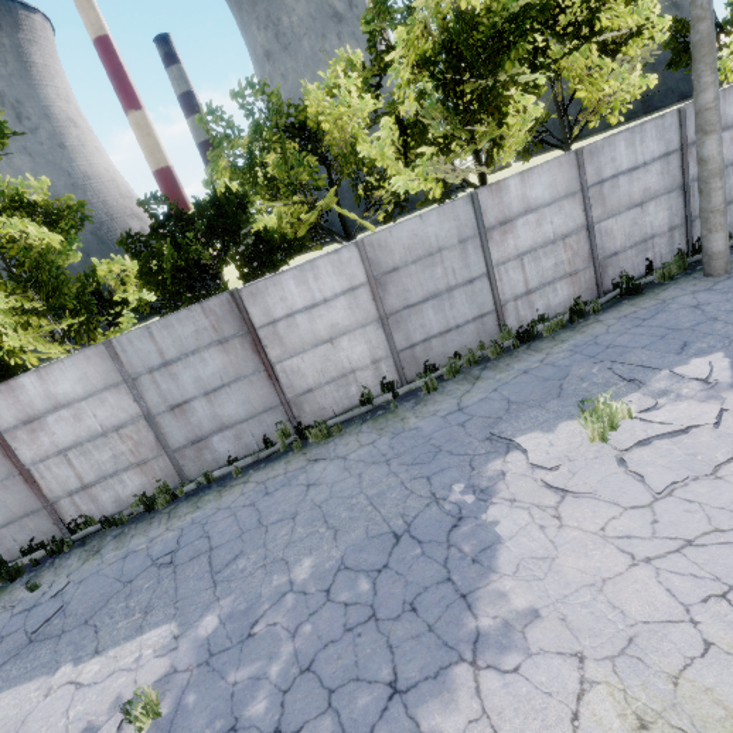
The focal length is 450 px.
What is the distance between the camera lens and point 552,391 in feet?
29.2

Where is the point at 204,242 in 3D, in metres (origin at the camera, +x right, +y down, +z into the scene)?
(-5.57, -4.19, 15.40)

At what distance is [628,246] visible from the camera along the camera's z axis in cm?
1247

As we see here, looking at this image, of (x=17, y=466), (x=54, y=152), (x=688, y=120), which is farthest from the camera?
(x=54, y=152)

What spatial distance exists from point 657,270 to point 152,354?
41.3 feet

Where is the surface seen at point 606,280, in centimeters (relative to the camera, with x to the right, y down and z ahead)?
(628, -221, 1253)

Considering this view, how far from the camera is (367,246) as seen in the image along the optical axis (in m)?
10.3

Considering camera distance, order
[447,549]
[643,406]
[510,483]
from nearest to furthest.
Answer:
[447,549] < [510,483] < [643,406]

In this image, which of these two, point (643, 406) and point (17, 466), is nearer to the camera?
point (643, 406)

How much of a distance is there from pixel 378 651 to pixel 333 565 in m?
1.63

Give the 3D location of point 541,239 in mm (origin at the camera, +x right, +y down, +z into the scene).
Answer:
(4254, -3076, 11641)

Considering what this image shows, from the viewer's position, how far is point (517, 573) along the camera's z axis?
5308mm

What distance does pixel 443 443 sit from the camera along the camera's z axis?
843 centimetres

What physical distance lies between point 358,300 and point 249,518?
17.3ft

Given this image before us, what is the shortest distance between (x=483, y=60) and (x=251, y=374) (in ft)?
29.8

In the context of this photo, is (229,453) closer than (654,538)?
No

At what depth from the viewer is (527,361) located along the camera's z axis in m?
10.5

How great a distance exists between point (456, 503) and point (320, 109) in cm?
1361

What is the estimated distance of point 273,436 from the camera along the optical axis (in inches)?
424

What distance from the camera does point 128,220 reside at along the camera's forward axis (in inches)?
2694

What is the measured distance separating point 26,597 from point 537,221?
13.7 meters

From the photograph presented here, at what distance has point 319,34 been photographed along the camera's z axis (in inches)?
2745

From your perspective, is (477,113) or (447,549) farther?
(477,113)
